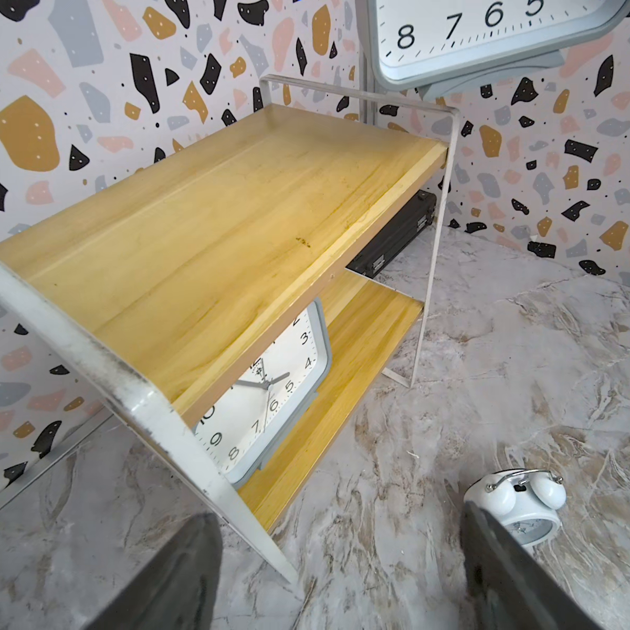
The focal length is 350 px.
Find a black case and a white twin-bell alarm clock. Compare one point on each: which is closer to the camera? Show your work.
Black case: pixel (395, 243), depth ≈ 70.2 cm
White twin-bell alarm clock: pixel (521, 495), depth ≈ 35.0 cm
Compare the depths: 35.0 < 70.2
Answer: white twin-bell alarm clock
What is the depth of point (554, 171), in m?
0.671
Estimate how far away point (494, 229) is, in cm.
80.1
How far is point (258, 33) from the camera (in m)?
0.530
